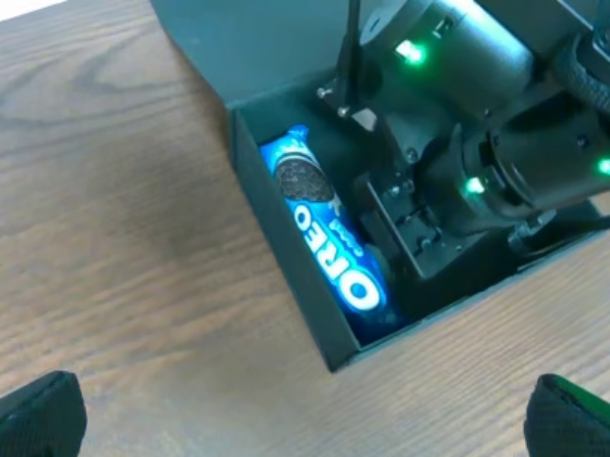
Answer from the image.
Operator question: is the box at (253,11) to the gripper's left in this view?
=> yes
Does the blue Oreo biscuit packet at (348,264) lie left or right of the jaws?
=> Should be right.
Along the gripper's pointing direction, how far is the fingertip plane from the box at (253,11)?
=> Still 17.1 inches.
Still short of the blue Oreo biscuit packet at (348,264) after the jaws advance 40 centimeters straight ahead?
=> no
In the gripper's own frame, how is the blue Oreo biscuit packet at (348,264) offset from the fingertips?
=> You'd move 1.3 inches to the right, 3.6 inches down and 8.3 inches forward.
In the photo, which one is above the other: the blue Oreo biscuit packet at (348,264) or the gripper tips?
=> In the photo, the blue Oreo biscuit packet at (348,264) is above the gripper tips.
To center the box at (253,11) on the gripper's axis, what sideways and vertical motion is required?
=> The in-plane displacement from the gripper axis to the box at (253,11) amounts to 1.8 inches to the left and 2.2 inches up.
